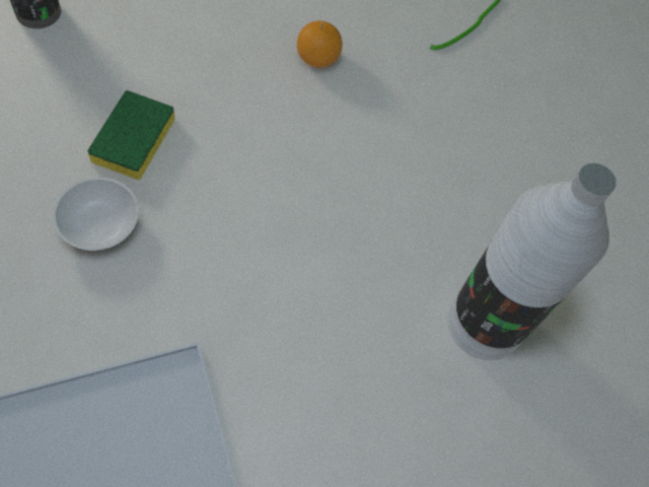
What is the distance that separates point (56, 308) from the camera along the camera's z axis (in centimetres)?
82.7

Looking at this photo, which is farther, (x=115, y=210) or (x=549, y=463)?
(x=115, y=210)

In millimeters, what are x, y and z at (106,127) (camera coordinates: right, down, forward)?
(-262, -140, 911)

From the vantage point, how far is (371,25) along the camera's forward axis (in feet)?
3.481

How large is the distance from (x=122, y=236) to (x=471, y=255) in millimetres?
409

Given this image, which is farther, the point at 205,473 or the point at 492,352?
the point at 492,352

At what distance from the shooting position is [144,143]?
90.6 centimetres

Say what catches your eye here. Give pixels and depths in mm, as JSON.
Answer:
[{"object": "sponge", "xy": [132, 135], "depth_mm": 909}, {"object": "bowl", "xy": [95, 213], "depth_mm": 880}, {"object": "bottle", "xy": [532, 263], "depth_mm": 649}]

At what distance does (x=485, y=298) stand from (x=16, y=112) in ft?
2.013

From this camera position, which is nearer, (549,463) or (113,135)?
(549,463)

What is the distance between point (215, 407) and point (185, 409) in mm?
33

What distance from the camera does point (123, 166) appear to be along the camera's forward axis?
35.17 inches

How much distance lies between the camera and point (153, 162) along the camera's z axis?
92.4 centimetres

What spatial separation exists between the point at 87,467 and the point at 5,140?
41.4 centimetres

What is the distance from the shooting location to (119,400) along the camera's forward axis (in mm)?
785

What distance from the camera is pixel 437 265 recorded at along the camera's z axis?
0.897 m

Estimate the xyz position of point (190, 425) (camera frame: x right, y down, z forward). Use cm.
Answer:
(-13.9, 18.8, 78.0)

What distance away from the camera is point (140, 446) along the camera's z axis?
76.6 cm
